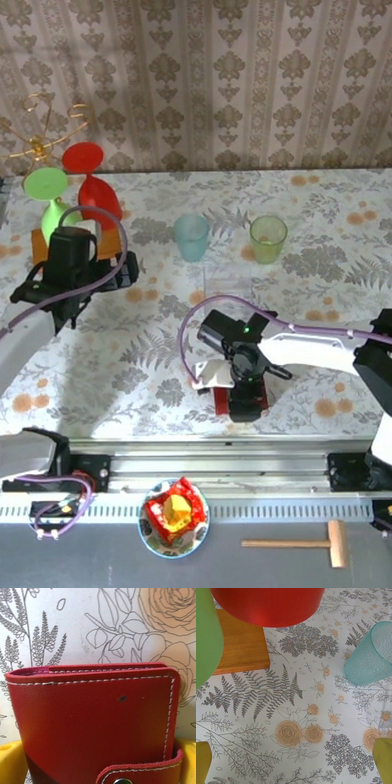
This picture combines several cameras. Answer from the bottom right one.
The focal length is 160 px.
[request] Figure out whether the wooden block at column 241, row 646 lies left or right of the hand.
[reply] Left, that's it.
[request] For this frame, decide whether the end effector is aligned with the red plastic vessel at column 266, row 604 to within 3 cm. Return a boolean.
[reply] false
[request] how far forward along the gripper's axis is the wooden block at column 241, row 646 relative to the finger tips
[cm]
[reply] Close to 20.3 cm.
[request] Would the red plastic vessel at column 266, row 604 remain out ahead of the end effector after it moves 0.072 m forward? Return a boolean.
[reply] false
